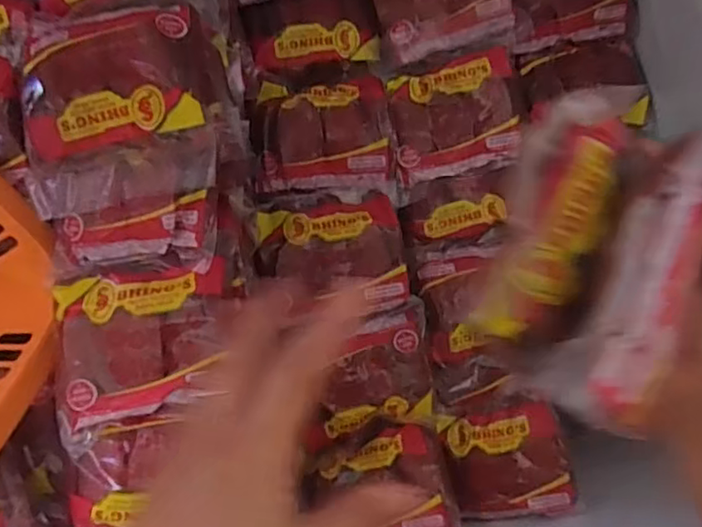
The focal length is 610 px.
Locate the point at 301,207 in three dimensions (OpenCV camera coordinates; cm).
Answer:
(-4.4, -5.0, 53.7)

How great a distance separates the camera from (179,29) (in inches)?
17.01

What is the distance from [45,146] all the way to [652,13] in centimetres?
53.3

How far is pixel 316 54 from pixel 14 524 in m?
0.441

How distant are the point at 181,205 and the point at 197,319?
0.262 ft

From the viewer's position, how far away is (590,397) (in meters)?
0.231

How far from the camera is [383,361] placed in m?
0.536

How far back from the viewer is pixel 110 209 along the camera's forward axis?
1.389 feet

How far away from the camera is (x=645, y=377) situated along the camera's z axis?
0.241 metres

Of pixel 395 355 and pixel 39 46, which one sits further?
pixel 395 355

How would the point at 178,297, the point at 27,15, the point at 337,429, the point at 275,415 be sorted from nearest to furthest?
the point at 275,415 < the point at 178,297 < the point at 27,15 < the point at 337,429

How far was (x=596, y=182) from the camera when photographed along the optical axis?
28.2 centimetres

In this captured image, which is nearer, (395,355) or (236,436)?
(236,436)

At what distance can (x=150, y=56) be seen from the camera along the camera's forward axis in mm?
419

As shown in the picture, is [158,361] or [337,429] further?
[337,429]

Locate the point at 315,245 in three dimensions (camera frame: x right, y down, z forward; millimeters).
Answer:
(-31, -15, 523)

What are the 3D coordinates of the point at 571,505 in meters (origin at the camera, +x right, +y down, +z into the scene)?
(0.189, 0.208, 0.523)

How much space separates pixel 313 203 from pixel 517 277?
0.295 metres

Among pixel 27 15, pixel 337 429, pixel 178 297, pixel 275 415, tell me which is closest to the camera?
pixel 275 415

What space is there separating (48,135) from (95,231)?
75mm

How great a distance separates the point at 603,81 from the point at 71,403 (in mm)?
551

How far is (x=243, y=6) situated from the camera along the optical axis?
1.823 ft

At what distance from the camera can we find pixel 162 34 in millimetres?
425
